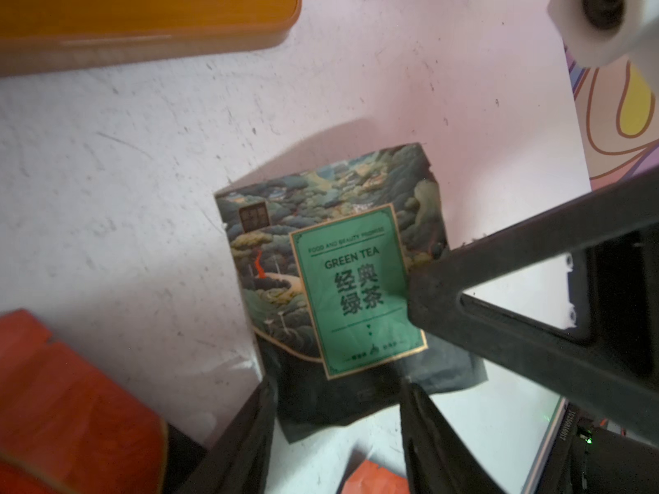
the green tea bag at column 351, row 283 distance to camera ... 10 cm.
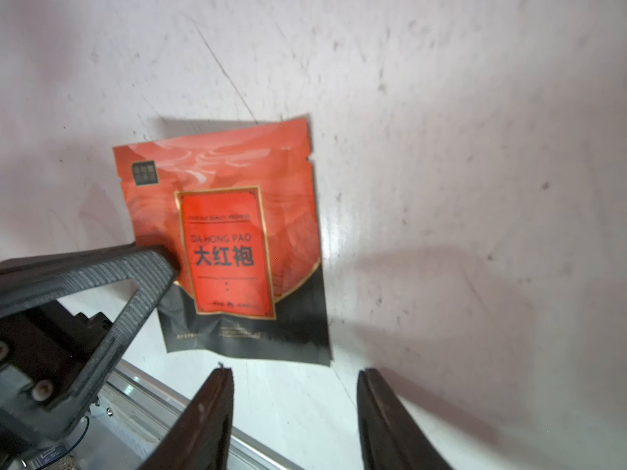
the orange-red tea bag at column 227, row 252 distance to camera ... 11 cm.
